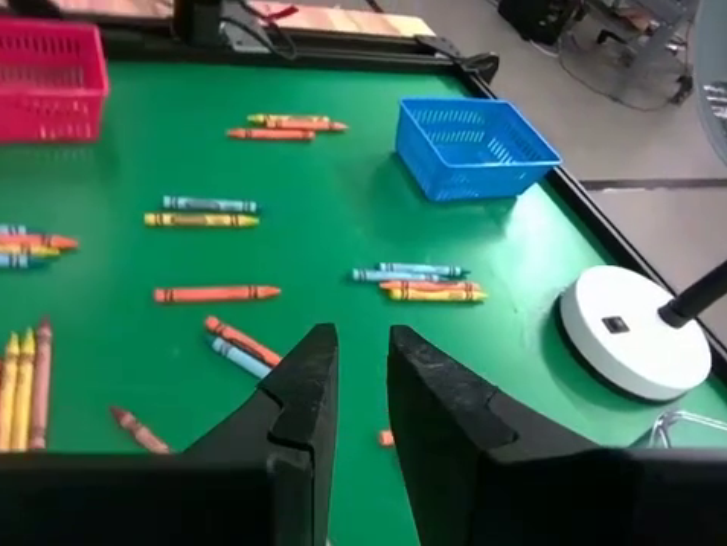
Taking x as the pixel column, increasing rightward, which object would argmin over x return: the brown crayon @ column 133, row 426 or the orange crayon @ column 252, row 292?
A) the orange crayon B) the brown crayon
Answer: B)
Which way should a virtual pan shift the view, left or right, so that the red basket @ column 38, row 101 drifts toward the centre?
A) left B) right
Answer: A)
Someone behind the camera has a finger on the orange crayon @ column 252, row 292. Should I tell them to slide it left or right to reach the brown crayon @ column 133, row 426?
A) left B) right
Answer: A)
